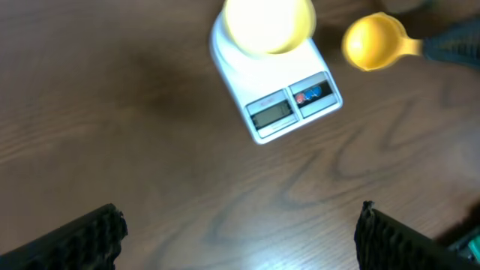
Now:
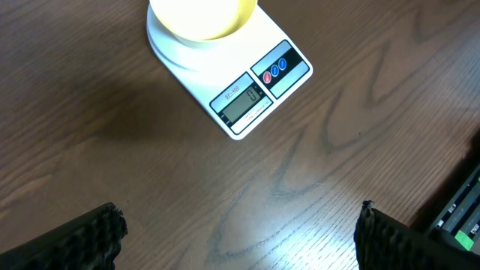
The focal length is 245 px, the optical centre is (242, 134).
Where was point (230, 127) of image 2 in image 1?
[257, 130]
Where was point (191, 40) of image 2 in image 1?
[247, 48]
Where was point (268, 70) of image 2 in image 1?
[303, 92]
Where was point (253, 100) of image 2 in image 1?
[282, 114]
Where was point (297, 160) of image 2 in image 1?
[306, 176]
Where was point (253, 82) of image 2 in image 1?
[287, 98]
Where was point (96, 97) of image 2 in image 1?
[154, 73]
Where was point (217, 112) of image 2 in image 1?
[251, 115]
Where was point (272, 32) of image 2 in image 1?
[313, 63]
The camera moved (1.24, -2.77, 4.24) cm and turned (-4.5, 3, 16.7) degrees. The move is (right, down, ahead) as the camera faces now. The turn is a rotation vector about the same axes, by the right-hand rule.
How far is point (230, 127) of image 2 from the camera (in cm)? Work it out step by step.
Same point in image 1: (257, 130)
Lens distortion: small
With the camera's turn undone = (257, 130) rotated by (4.5, -3, -16.7) degrees = (240, 109)
Shift in y = 109 - 127 = -18 px
Pixels from centre = 109 - 134 = -25 px
Depth = (focal length * move down - pixels from centre * move ahead) / shift = (245 * (-2.77) - (-25) * 4.24) / (-18) = (-678.65 - (-106)) / (-18) = -572.65 / (-18) = 31.8 cm
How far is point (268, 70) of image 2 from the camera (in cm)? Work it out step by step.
Same point in image 1: (303, 92)
Lens distortion: small
With the camera's turn undone = (303, 92) rotated by (4.5, -3, -16.7) degrees = (273, 59)
Shift in y = 59 - 70 = -11 px
Pixels from centre = 59 - 134 = -75 px
Depth = (focal length * move down - pixels from centre * move ahead) / shift = (245 * (-2.77) - (-75) * 4.24) / (-11) = (-678.65 - (-318)) / (-11) = -360.65 / (-11) = 32.8 cm
